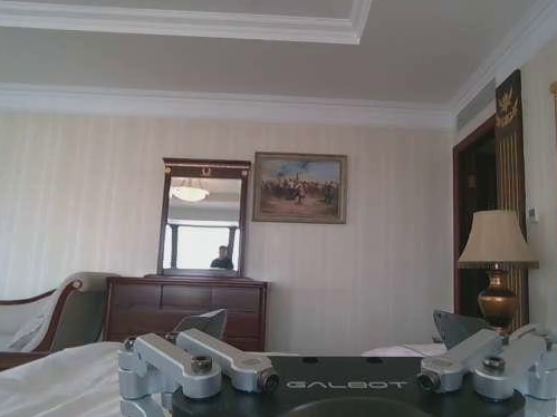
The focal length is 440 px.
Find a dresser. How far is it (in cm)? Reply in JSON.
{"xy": [151, 303], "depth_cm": 309.4}
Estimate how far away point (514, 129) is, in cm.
271.0
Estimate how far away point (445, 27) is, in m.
2.720
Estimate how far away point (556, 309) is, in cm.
222.0
